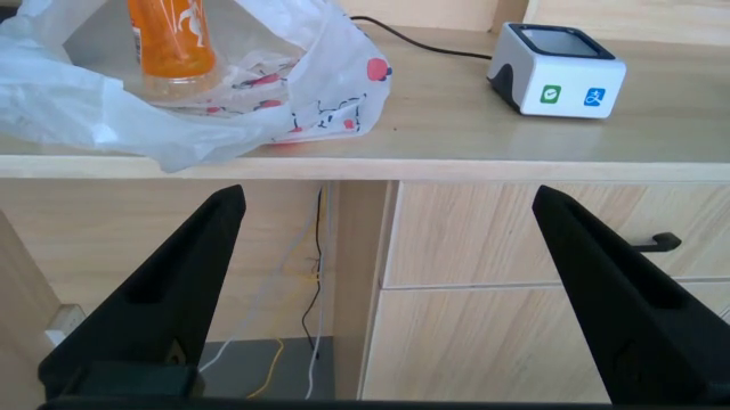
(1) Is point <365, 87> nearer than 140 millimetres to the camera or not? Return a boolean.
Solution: False
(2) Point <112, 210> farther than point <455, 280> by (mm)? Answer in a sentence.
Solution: My estimate is 410 millimetres.
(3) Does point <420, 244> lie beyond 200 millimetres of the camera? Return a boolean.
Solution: True
